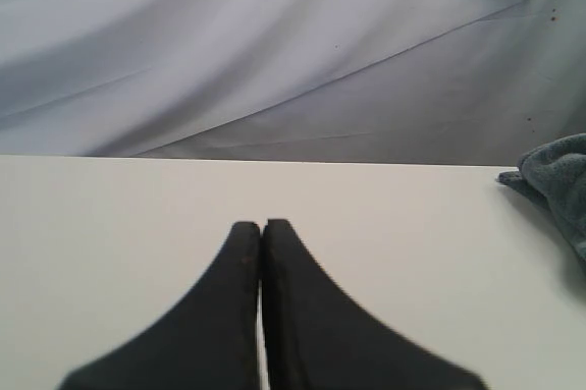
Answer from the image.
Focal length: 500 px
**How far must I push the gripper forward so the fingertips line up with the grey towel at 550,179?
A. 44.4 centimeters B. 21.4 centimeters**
B.

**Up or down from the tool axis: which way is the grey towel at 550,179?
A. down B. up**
A.

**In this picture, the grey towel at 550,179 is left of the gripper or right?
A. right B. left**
A.

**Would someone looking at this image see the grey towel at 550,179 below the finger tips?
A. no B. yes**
A.

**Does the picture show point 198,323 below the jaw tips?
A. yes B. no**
A.

